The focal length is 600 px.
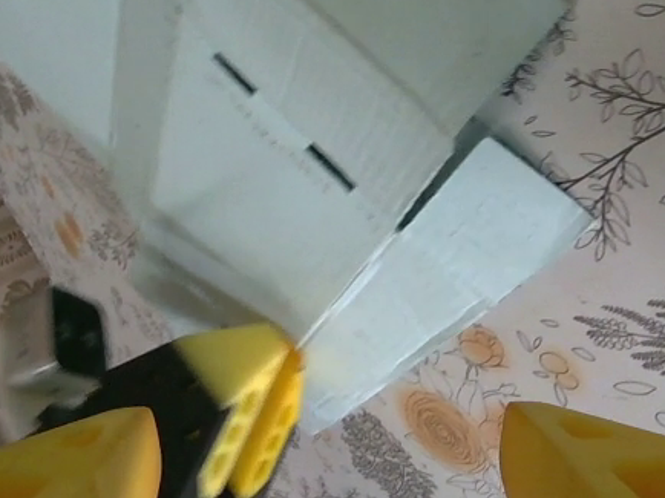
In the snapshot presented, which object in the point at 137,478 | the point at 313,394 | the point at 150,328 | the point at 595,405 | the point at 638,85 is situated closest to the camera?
the point at 137,478

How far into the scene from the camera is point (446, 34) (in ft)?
0.494

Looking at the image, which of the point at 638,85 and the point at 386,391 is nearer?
the point at 638,85

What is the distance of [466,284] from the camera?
7.54 inches

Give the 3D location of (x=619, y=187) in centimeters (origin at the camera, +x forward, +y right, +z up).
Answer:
(14.0, 6.7, 1.4)

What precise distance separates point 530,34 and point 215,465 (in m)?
0.171

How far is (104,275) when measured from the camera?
1.568ft

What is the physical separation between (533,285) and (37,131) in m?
0.384

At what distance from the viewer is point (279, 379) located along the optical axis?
0.253 m

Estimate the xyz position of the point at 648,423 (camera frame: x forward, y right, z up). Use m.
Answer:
(0.169, 0.087, -0.048)

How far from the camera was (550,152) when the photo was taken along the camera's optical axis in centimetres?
14.7

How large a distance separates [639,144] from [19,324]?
254 mm

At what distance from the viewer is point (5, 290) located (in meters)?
0.679

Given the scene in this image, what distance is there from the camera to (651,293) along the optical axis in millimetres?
148

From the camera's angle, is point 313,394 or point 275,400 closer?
point 275,400

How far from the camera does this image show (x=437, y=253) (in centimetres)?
19.4

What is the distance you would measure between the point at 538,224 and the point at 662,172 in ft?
0.120

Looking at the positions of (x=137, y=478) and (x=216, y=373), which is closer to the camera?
(x=137, y=478)

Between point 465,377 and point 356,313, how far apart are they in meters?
0.048

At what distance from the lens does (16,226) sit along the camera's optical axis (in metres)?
0.694

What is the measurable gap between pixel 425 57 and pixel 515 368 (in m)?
0.103

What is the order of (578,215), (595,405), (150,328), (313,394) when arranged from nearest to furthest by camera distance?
(578,215), (595,405), (313,394), (150,328)

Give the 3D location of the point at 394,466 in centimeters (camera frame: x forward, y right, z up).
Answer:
(28.7, 2.9, -10.1)
